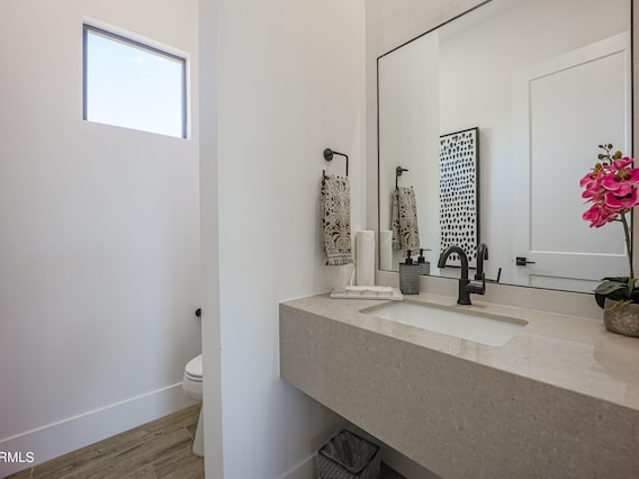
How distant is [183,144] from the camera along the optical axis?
6.93ft

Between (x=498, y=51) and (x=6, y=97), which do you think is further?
(x=6, y=97)

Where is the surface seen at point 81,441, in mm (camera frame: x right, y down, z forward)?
(-1390, 1179, 1676)

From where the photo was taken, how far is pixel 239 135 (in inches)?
44.4

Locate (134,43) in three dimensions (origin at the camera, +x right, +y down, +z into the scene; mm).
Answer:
(-1290, -1367, 2008)

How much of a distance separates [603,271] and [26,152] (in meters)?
2.68

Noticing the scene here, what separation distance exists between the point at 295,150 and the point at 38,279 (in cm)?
160

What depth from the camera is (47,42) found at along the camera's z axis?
1.61 metres

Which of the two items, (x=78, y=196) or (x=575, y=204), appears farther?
(x=78, y=196)

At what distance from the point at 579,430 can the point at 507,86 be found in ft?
4.01

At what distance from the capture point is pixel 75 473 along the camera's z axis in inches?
58.7

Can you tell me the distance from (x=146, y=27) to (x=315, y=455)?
9.28ft

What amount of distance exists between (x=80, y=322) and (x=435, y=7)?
256 cm

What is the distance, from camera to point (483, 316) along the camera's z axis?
1.12 m

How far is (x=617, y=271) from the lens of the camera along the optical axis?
0.99m

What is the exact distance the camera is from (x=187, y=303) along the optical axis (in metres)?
2.14

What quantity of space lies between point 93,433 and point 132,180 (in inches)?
61.6

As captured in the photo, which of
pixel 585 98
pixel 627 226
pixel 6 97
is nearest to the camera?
pixel 627 226

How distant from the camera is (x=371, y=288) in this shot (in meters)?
1.38

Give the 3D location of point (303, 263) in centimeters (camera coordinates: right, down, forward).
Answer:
(-8, 11, 137)

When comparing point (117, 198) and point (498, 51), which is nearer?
point (498, 51)

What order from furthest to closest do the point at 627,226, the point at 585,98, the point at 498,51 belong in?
the point at 498,51, the point at 585,98, the point at 627,226

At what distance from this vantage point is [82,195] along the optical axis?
5.66 feet
